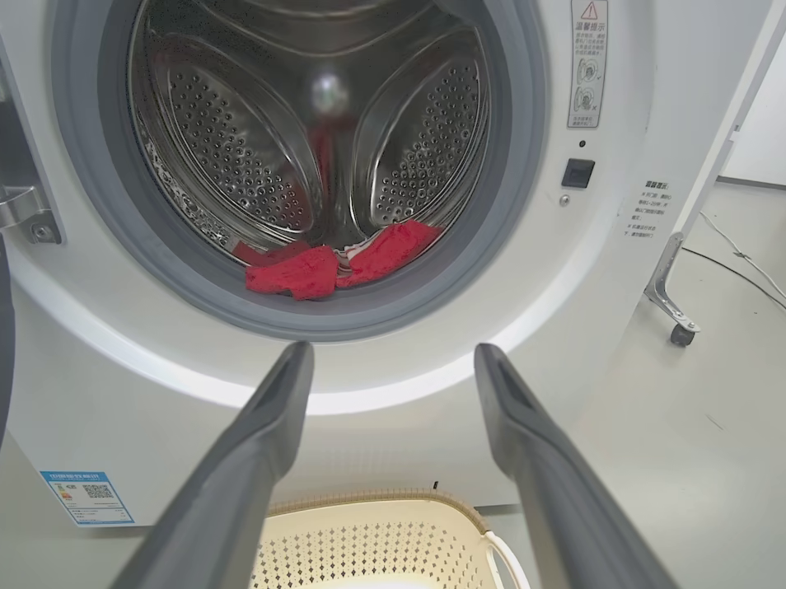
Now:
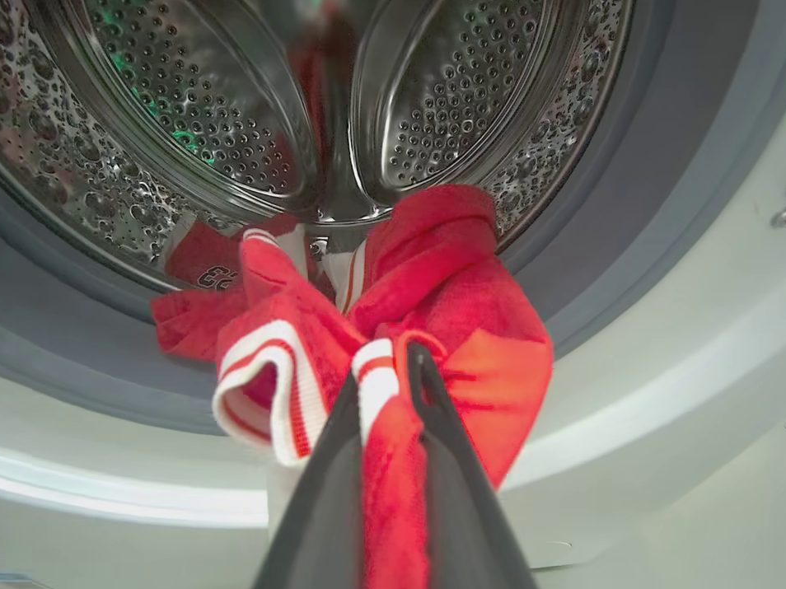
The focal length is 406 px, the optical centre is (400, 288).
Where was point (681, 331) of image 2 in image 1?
[534, 266]
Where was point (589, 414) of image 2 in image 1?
[496, 326]
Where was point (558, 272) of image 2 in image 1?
[464, 230]
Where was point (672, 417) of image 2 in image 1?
[540, 322]
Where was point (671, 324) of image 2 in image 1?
[527, 261]
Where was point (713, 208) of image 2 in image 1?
[526, 194]
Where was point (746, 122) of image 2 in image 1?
[524, 154]
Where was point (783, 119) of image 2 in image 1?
[543, 153]
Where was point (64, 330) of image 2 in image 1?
[206, 263]
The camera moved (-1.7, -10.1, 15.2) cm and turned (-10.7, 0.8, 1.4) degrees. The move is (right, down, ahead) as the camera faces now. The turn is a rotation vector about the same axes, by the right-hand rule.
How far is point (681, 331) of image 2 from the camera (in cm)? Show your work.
Match in image 1: (534, 266)
Lens distortion: small
Corrected for the turn = (534, 266) rotated by (10.7, -0.8, -1.4) degrees = (530, 185)
Disparity in x = 530 - 681 = -151 px
Pixels from centre = 530 - 400 = 130 px
Depth = (focal length * move right - pixels from centre * move ahead) / disparity = (406 * (-1.7) - 130 * 15.2) / (-151) = (-690.2 - 1976) / (-151) = -2666.2 / (-151) = 17.7 cm
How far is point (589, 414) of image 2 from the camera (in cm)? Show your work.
Match in image 1: (496, 326)
Lens distortion: small
Corrected for the turn = (496, 326) rotated by (10.7, -0.8, -1.4) degrees = (490, 248)
Disparity in y = 248 - 414 = -166 px
Pixels from centre = 248 - 288 = -40 px
Depth = (focal length * move down - pixels from centre * move ahead) / disparity = (406 * (-10.1) - (-40) * 15.2) / (-166) = (-4100.6 - (-608)) / (-166) = -3492.6 / (-166) = 21.0 cm
